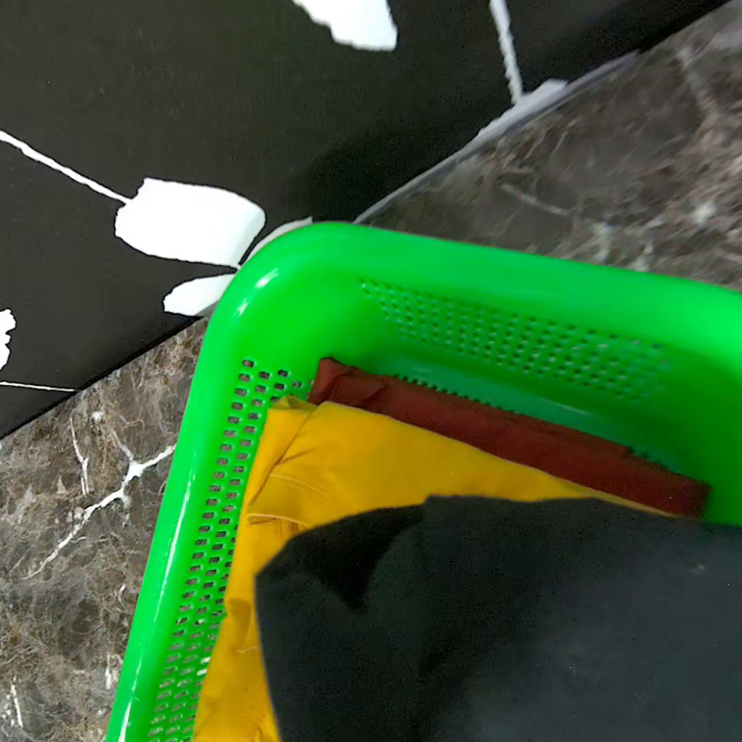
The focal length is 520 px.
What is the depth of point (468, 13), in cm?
22.3
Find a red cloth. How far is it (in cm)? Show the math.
Location: (601, 465)
Edge pixels: (316, 377), (706, 498)
Apparent size = √((706 - 316)² + (498 - 377)²) = 408 px
True size ≈ 19.8 cm
Depth = focal length · true size / apparent size = 520 · 19.8 / 408 = 25.2 cm
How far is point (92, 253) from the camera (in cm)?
31.2
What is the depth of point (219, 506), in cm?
28.1
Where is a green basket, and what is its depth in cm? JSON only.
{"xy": [657, 362], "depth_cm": 18.1}
